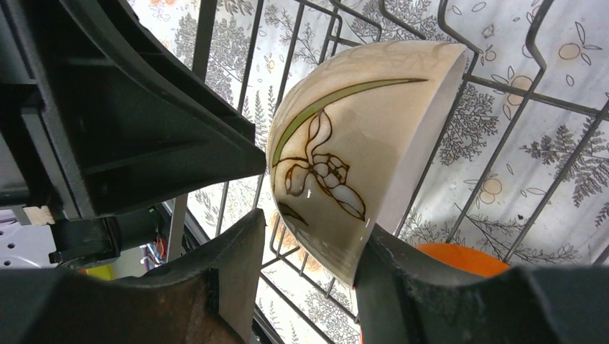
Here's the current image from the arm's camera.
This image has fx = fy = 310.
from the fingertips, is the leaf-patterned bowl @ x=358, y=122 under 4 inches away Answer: Yep.
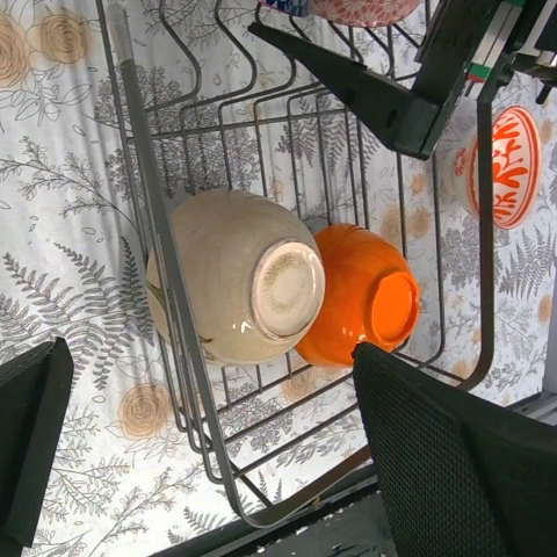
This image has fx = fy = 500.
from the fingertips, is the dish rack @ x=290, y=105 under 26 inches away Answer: Yep.
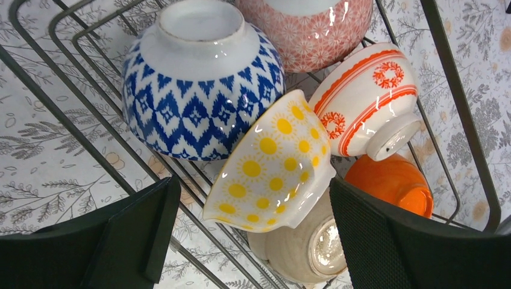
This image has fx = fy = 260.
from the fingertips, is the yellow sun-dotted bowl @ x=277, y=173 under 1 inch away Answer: Yep.
